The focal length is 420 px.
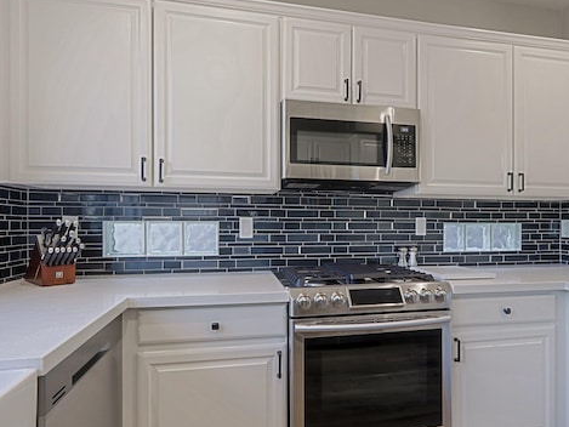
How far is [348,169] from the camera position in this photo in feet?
6.62

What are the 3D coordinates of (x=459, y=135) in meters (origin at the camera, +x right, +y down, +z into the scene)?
(0.94, -0.42, 2.17)

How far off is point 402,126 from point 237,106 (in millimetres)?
822

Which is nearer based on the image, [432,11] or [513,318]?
[513,318]

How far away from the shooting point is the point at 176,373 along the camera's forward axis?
166cm

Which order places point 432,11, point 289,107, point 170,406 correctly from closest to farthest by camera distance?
point 170,406
point 289,107
point 432,11

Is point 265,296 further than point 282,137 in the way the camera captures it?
No

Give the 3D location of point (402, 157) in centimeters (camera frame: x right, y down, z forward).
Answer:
(60, -29, 207)

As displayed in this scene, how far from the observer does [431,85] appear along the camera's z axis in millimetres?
2149

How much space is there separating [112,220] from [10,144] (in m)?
0.55

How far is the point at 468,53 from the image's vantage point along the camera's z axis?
2178 mm

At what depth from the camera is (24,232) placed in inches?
84.3

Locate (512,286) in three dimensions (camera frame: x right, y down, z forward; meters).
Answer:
(1.08, 0.35, 1.88)

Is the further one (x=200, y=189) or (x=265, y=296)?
(x=200, y=189)

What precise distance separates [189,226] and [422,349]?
1.31 m

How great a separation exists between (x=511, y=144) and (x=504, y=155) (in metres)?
0.08

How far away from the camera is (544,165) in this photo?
2.25m

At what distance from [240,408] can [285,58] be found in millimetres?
1572

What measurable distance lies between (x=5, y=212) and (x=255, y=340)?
1277 mm

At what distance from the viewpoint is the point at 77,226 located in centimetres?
212

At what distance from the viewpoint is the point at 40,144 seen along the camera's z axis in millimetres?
1872

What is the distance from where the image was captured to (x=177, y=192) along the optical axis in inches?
87.4

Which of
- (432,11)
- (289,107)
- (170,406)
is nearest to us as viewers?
(170,406)
